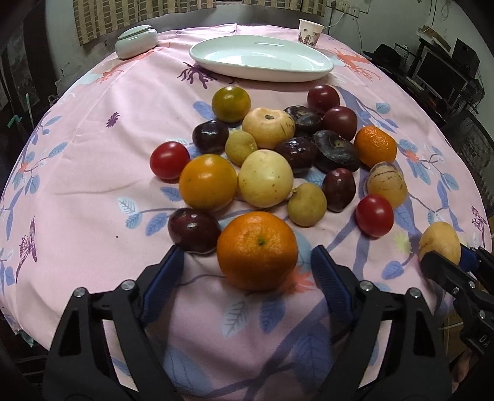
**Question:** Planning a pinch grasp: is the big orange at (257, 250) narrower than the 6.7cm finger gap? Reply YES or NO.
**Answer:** YES

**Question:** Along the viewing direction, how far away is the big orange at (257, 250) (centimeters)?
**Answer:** 9cm

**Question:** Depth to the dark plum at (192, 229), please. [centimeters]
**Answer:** 10cm

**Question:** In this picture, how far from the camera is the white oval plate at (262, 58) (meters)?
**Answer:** 0.29m

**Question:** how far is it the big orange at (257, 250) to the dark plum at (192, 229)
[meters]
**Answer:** 0.04m

